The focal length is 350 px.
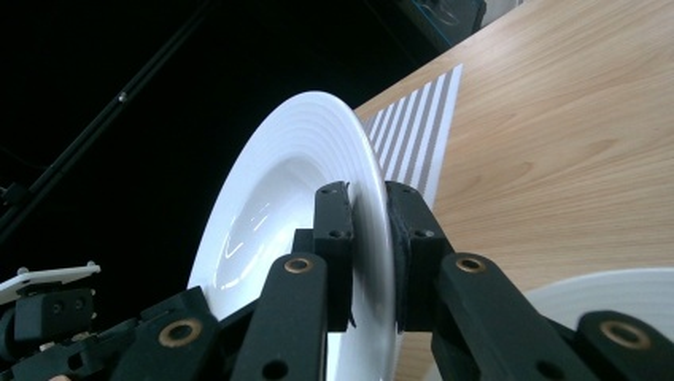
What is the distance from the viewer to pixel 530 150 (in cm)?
26.0

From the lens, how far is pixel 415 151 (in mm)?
383

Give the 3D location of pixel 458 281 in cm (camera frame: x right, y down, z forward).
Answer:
(2.3, 1.7, 6.6)

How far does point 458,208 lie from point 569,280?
106mm

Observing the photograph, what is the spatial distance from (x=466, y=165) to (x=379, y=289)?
0.824 feet

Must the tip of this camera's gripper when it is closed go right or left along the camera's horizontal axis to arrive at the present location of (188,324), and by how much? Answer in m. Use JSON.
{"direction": "left", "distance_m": 0.034}

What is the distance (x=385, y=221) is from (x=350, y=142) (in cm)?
4.6

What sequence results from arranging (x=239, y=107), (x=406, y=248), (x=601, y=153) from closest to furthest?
(x=406, y=248) < (x=601, y=153) < (x=239, y=107)

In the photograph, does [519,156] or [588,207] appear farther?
[519,156]

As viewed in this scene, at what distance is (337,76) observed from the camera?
4.861 feet

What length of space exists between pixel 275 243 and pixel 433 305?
0.485 ft

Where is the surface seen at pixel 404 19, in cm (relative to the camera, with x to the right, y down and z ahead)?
(26.2, -65.4, 130.6)

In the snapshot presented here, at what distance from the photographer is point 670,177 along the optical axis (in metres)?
0.18

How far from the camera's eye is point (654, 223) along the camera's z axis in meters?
0.17

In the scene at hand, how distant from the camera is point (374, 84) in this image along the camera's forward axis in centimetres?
150.4

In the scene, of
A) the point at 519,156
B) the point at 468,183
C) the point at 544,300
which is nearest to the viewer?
the point at 544,300

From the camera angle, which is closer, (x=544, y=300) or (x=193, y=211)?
(x=544, y=300)

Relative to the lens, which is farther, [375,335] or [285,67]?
[285,67]

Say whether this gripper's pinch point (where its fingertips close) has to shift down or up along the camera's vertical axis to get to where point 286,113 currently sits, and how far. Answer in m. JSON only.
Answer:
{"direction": "up", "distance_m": 0.052}

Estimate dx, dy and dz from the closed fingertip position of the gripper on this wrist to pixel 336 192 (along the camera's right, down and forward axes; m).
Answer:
(-0.009, -0.008, -0.012)

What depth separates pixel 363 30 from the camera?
4.425 feet

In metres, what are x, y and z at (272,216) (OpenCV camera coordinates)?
(-0.039, 0.016, 0.217)

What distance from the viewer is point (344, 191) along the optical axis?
10.5 centimetres

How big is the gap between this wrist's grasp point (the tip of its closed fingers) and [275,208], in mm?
112

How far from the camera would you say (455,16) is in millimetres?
1553

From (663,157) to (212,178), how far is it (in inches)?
48.69

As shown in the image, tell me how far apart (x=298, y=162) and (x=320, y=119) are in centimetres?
3.4
